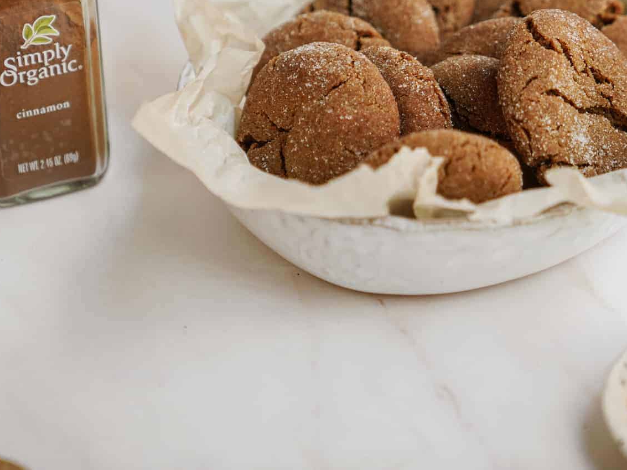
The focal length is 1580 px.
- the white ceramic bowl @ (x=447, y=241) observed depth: 48 centimetres
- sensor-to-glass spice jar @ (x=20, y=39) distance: 52 centimetres
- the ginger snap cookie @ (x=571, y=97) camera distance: 51 centimetres
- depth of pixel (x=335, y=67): 51 centimetres
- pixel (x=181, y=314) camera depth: 51 centimetres
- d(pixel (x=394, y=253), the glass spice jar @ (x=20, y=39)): 14 centimetres
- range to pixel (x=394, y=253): 49 centimetres
